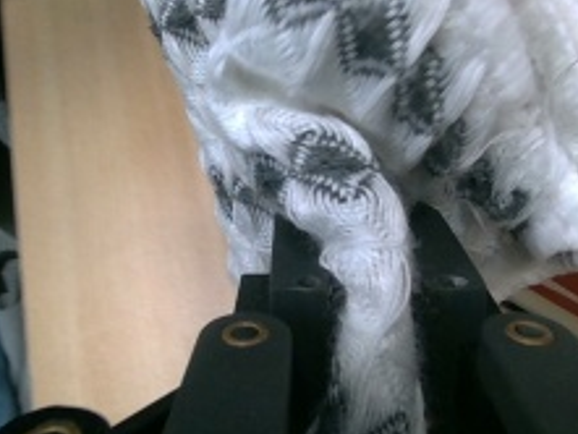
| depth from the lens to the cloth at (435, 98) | 8.4cm |
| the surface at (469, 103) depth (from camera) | 8.6cm |
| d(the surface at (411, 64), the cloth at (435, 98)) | 0.6cm |
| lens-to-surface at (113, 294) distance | 20.8cm |
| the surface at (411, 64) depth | 8.2cm |
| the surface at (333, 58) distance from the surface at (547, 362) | 4.9cm |
